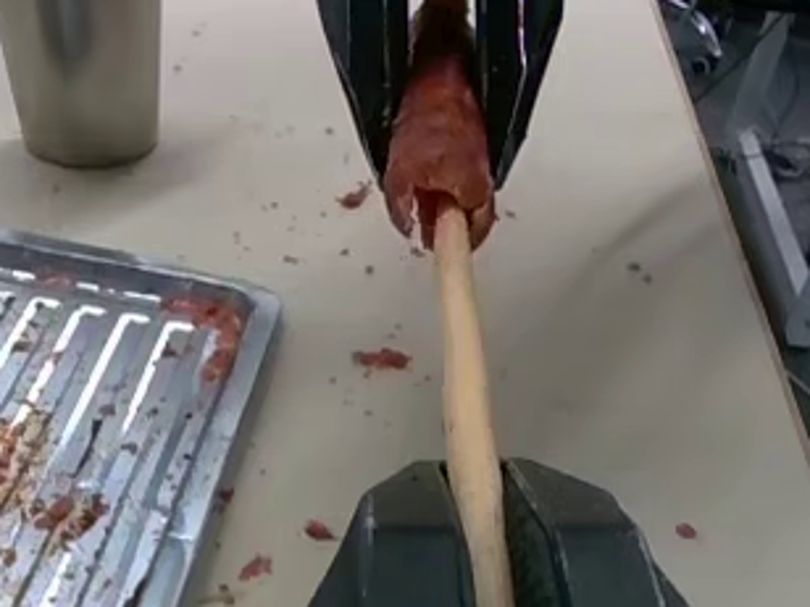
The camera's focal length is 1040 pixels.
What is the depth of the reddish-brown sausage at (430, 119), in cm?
16.1
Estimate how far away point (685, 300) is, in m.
0.331
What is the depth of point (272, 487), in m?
0.246
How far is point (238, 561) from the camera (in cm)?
22.9
